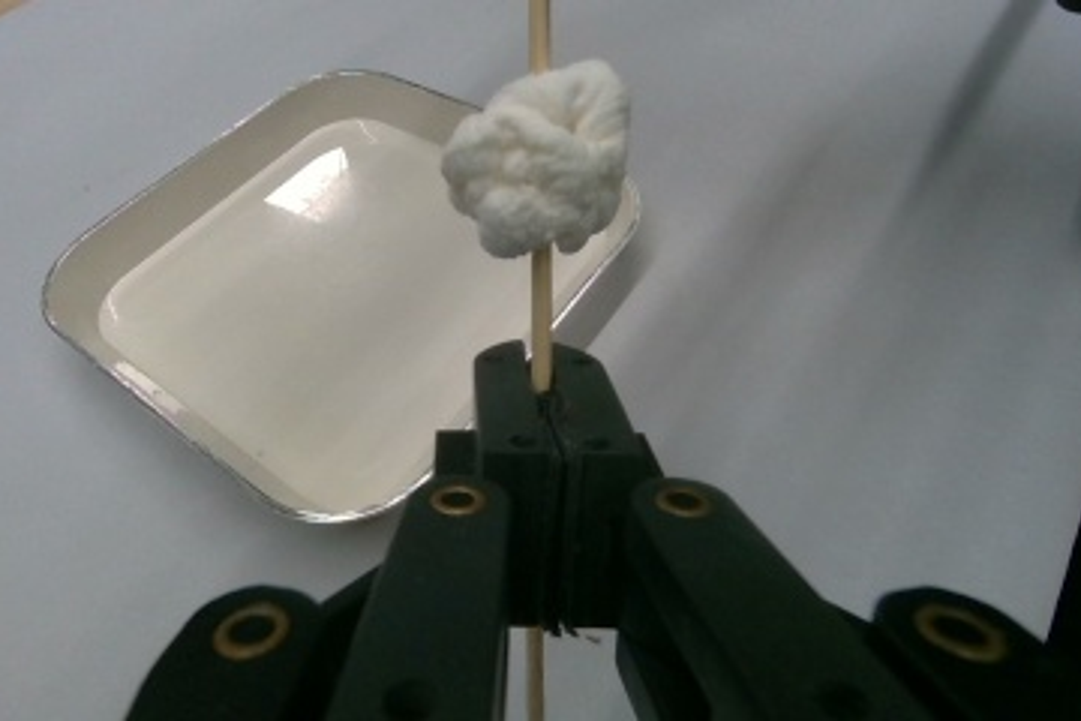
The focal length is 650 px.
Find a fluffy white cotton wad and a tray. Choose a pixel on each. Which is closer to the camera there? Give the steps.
Fluffy white cotton wad: pixel (532, 151), depth: about 8.5 cm
Tray: pixel (286, 295), depth: about 21.1 cm
Depths: 8.5 < 21.1
Answer: fluffy white cotton wad
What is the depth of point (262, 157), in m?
0.248
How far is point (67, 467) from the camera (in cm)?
18.3
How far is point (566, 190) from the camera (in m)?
0.086
